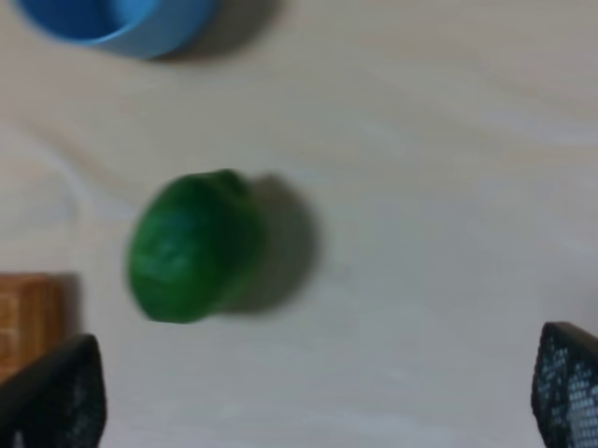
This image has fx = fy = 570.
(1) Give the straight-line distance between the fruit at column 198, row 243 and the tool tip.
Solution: About 6.2 inches
